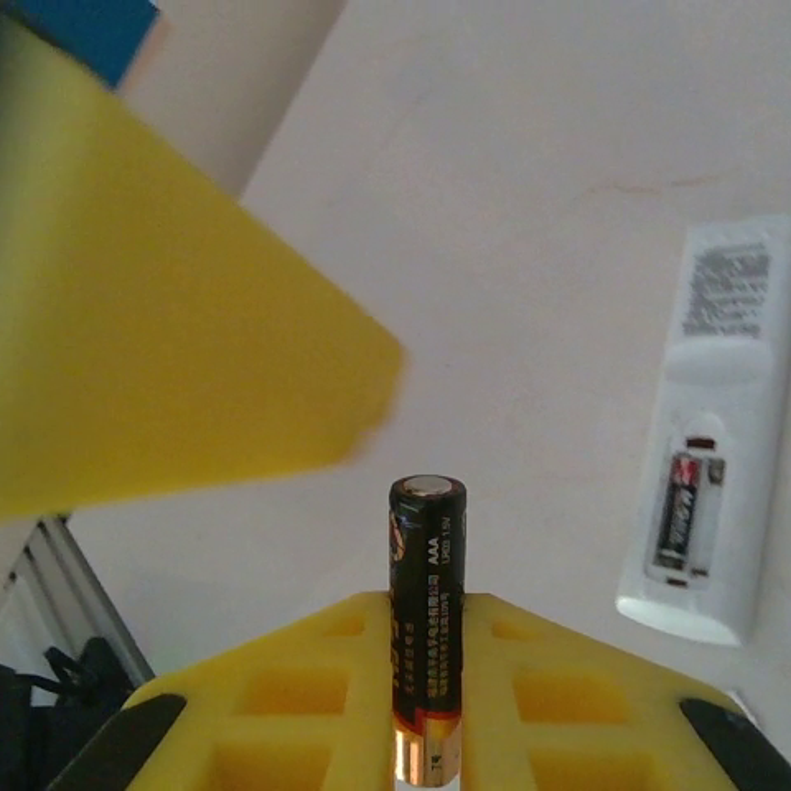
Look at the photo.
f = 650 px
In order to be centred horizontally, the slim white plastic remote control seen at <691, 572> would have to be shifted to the left.
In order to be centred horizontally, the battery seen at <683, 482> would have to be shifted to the left.
